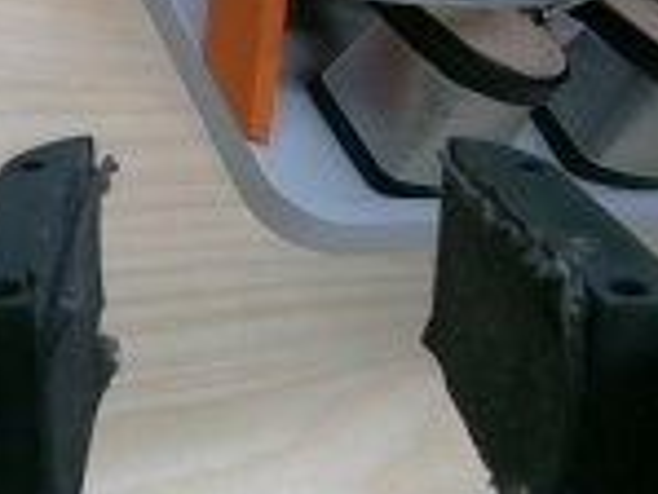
What's the distance to the spot at (183,222) from the camera position in m? Leave out the unit.
Answer:
0.254
How much distance separates the camera from the spot at (395,33) in m? Leave out the unit.
Answer:
0.281
Estimate the true distance between the spot at (329,341) and the spot at (280,333). (in m) Leave out the unit.
Answer:
0.014
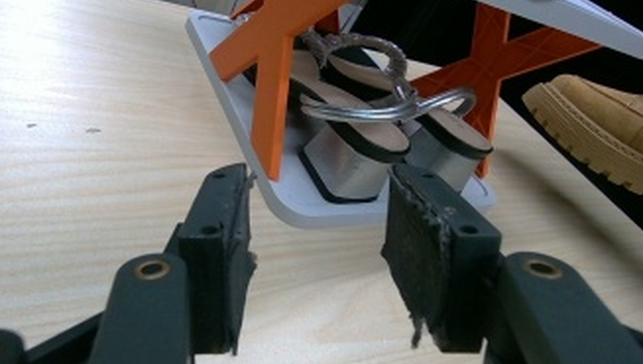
What's the distance to the spot at (170,101) from the camera position in m? Leave out the unit.
Answer:
0.301
How much distance separates the camera from the spot at (160,341) in m? Leave out the unit.
Answer:
0.054
Estimate the true distance between the spot at (500,152) and the spot at (386,148). (in m) Leave out the unit.
Answer:
0.311
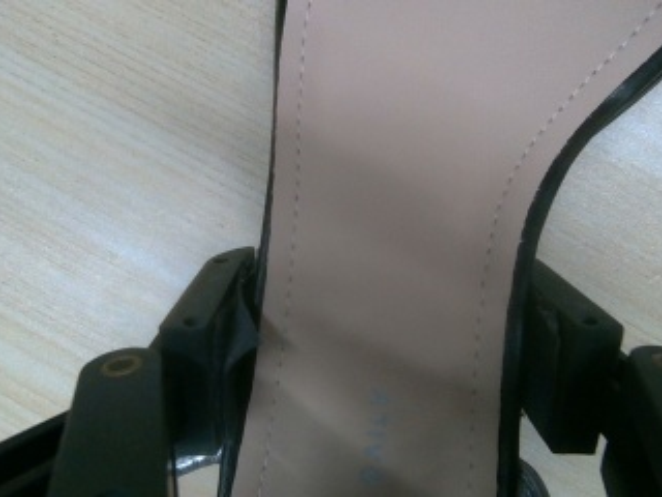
What's the distance to the spot at (410,421) from the camera position in m? Leave out the unit.
Answer:
0.078
How much distance separates the camera from the spot at (56,235) in m? Leave out the unit.
Answer:
0.124
Estimate the true distance between the spot at (253,334) and the spot at (505,34). (in m) Leave out the unit.
Answer:
0.066
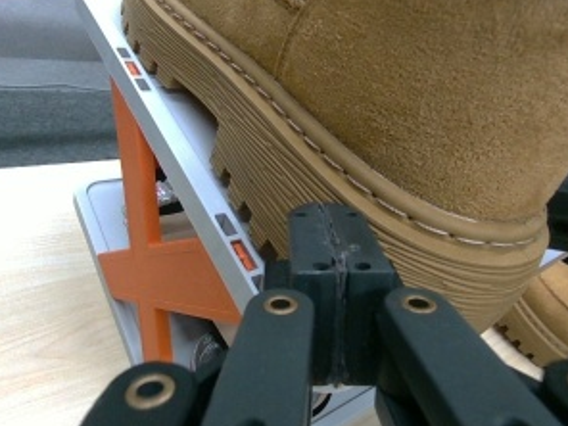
What's the distance to the spot at (50,8) from the camera position in m? Leave out the unit.
Answer:
1.725
How much distance separates the camera from the spot at (173,265) in m? Leave out the unit.
Answer:
0.178
Estimate the true distance between the spot at (496,227) and the spot at (173,265). (in m) Leave out the unit.
Answer:
0.125
